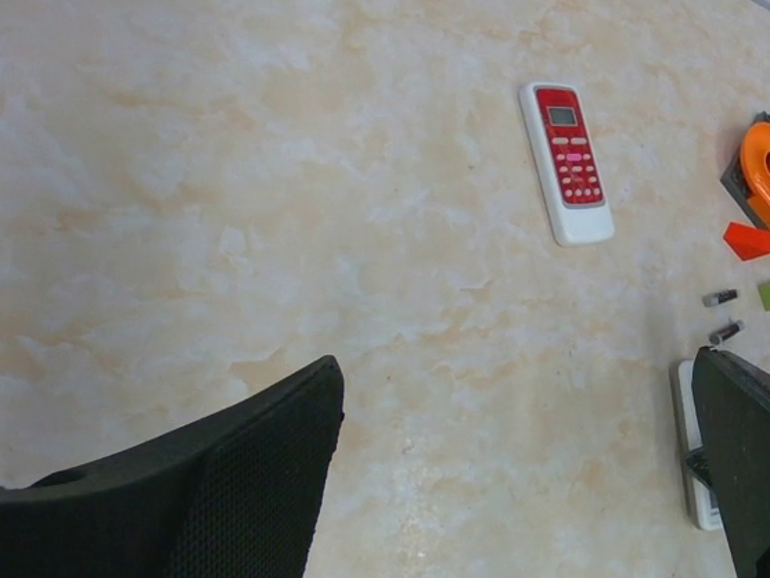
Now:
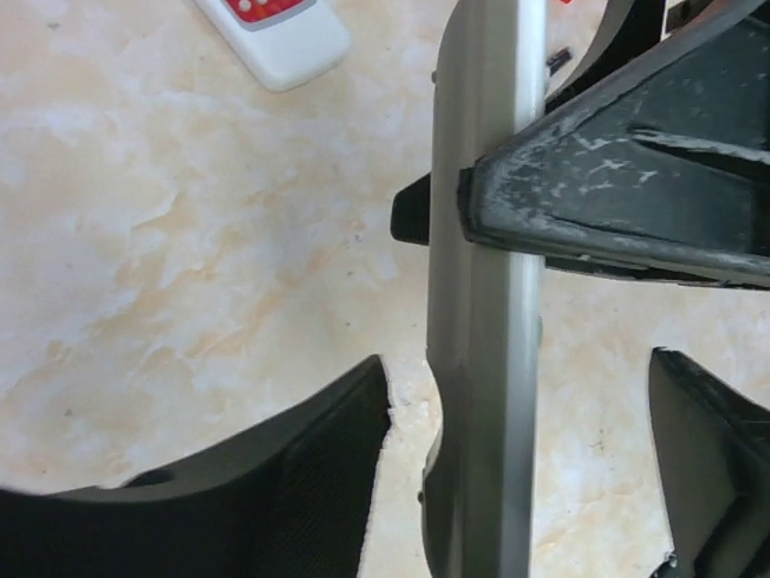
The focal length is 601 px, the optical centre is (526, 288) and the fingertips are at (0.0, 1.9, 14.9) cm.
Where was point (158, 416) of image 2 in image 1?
[427, 405]
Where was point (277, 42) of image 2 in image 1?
[575, 218]
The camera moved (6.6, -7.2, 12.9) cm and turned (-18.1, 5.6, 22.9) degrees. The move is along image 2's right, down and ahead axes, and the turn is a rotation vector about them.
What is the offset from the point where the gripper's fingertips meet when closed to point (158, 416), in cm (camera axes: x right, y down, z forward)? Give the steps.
Same point in image 1: (427, 405)
Lens distortion: small
Without the rotation = (427, 405) rotated by (18.1, -5.6, -22.9) degrees = (385, 260)
Shift in x = 385 - 158 = 227 px
Pixels from centre = 385 - 526 = -141 px
Depth = (focal length * move right - pixels from centre * move ahead) / shift = (601 * 6.6 - (-141) * 12.9) / 227 = (3966.6 - (-1818.9)) / 227 = 5785.5 / 227 = 25.5 cm
Right of the camera ≈ -15.8 cm
Down from the camera ≈ 5.5 cm
From the fingertips = (right, down, depth) - fingertips = (-15.8, 5.5, 25.5) - (0.0, 1.9, 14.9) = (-15.8, 3.6, 10.6) cm
Between the fingers? no
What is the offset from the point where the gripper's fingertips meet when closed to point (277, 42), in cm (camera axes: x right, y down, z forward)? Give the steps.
Same point in image 1: (575, 218)
Lens distortion: small
Without the rotation = (575, 218) rotated by (18.1, -5.6, -22.9) degrees = (445, 13)
Shift in x = 445 - 277 = 168 px
Pixels from centre = 445 - 526 = -81 px
Depth = (focal length * move right - pixels from centre * move ahead) / shift = (601 * 6.6 - (-81) * 12.9) / 168 = (3966.6 - (-1044.9)) / 168 = 5011.5 / 168 = 29.8 cm
Right of the camera ≈ -12.5 cm
Down from the camera ≈ -12.3 cm
From the fingertips = (right, down, depth) - fingertips = (-12.5, -12.3, 29.8) - (0.0, 1.9, 14.9) = (-12.5, -14.2, 14.9) cm
Between the fingers? no
